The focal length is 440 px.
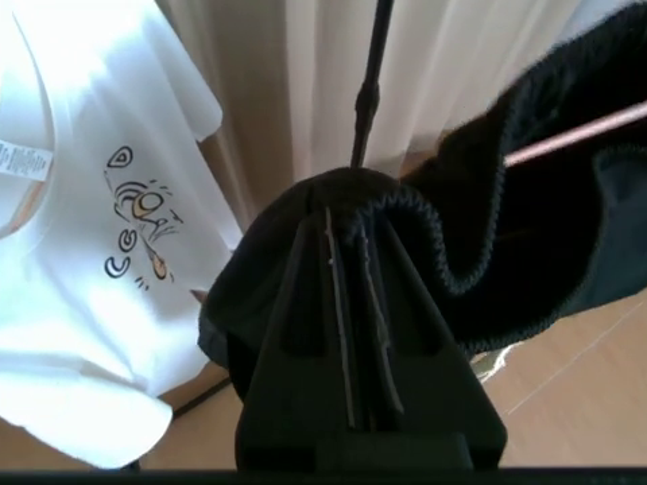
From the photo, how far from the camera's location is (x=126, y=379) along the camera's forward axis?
55.9 cm

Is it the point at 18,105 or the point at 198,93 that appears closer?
the point at 18,105

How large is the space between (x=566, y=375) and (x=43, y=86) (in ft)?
4.605

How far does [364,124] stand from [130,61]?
337mm

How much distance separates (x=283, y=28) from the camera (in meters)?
0.684

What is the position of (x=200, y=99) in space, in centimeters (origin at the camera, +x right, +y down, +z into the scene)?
(-17.4, -20.4, 61.9)

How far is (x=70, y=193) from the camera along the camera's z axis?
40.5cm

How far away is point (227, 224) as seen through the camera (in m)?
0.882

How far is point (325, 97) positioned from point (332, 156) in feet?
0.757

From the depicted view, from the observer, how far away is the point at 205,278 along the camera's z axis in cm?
89.8

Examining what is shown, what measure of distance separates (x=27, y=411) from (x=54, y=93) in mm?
275

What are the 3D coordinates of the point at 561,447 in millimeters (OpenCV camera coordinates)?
(642, 554, 1190)

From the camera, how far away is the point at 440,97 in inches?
50.77

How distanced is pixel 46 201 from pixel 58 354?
156mm

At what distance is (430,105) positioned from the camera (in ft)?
4.219

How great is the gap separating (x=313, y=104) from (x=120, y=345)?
0.703 metres

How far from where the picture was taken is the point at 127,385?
53.8 cm

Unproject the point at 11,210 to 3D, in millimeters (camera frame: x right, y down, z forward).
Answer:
(-249, -25, 343)

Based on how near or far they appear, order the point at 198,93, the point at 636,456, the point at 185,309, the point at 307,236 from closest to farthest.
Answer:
1. the point at 307,236
2. the point at 198,93
3. the point at 185,309
4. the point at 636,456

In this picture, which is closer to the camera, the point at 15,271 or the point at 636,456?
the point at 15,271

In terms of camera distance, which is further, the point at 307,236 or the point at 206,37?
the point at 206,37

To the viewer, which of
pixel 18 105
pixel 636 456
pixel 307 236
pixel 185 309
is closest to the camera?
pixel 307 236

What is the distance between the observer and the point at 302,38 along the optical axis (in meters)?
0.714
